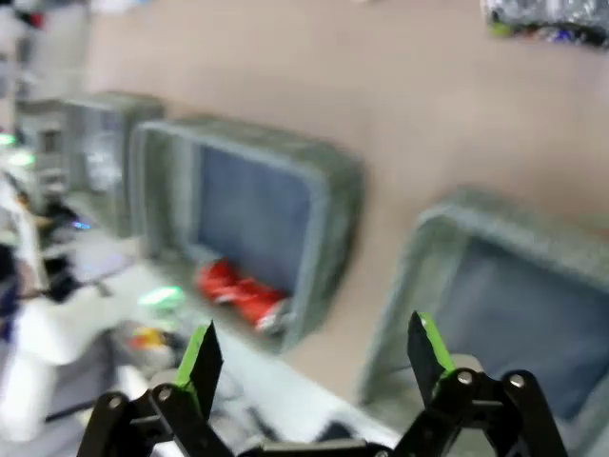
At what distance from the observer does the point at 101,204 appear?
632 millimetres

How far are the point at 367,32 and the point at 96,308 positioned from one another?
75.7 centimetres

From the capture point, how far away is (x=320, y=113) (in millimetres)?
350

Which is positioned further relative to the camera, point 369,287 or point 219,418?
point 219,418

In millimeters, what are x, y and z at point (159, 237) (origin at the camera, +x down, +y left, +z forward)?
(3, 217, 497)

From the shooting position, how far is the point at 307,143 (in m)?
0.344

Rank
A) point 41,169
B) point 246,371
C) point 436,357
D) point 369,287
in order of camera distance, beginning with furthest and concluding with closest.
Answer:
1. point 41,169
2. point 246,371
3. point 369,287
4. point 436,357

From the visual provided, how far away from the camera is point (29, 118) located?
1.521 m

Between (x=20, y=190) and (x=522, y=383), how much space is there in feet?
8.482

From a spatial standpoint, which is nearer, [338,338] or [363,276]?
[363,276]

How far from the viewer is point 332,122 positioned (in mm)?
345

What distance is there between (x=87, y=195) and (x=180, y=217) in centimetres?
32.2

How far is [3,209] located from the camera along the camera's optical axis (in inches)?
83.81

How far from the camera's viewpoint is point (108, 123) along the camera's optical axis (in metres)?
0.612

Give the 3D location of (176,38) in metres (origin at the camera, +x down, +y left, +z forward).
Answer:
(-0.301, 0.193, 0.449)

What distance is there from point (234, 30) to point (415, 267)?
0.354m

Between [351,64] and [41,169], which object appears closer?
[351,64]

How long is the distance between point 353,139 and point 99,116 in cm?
57.7

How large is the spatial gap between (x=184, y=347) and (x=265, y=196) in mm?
697

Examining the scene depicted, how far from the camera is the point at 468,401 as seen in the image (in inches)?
3.33

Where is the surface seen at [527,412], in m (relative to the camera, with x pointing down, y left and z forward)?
(0.049, -0.062, 0.073)

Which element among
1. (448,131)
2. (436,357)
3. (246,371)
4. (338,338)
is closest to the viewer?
(436,357)

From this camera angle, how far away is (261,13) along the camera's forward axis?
355 mm
